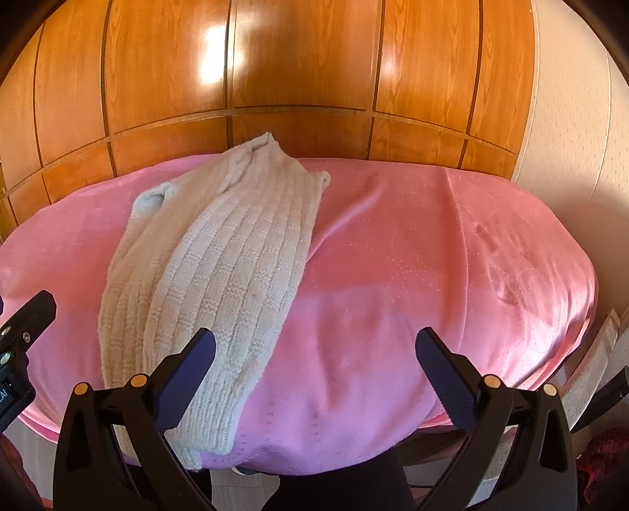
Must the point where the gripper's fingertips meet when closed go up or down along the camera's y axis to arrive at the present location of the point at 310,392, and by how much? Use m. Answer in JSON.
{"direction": "down", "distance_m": 0.074}

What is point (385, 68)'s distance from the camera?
1.594 ft

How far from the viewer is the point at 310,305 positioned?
24.7cm

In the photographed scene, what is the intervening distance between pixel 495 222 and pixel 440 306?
0.338 metres

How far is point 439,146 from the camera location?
2.202ft

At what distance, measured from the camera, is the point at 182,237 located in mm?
217

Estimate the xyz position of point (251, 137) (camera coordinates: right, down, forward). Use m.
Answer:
(-0.176, -0.338, 0.585)

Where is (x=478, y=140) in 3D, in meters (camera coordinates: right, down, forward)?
(0.575, -0.437, 0.653)

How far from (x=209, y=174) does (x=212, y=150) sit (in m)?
0.303

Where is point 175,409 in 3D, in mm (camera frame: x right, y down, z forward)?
(-50, 52, 65)

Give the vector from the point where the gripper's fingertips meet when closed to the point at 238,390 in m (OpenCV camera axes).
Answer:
(-0.061, 0.061, 0.034)

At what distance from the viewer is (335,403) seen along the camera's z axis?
0.188 m

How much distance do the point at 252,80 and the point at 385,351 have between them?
646 millimetres

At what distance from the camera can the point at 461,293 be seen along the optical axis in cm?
26.1

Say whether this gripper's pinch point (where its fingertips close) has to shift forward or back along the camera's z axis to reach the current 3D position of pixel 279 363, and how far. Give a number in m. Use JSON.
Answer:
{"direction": "forward", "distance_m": 0.073}

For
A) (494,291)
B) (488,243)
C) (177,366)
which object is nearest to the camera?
(177,366)

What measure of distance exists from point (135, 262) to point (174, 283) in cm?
8.1

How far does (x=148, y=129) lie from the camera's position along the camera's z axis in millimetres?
485

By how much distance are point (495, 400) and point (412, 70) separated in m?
0.754

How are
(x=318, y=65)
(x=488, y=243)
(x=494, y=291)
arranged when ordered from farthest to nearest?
(x=318, y=65), (x=488, y=243), (x=494, y=291)

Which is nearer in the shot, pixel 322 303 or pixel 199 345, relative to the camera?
pixel 199 345

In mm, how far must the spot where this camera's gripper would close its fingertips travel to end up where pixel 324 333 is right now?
106

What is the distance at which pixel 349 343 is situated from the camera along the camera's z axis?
219 millimetres

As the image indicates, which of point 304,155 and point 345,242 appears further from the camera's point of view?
point 304,155

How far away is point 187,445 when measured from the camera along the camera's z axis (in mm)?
129

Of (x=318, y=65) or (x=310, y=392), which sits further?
(x=318, y=65)

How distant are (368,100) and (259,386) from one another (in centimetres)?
69.4
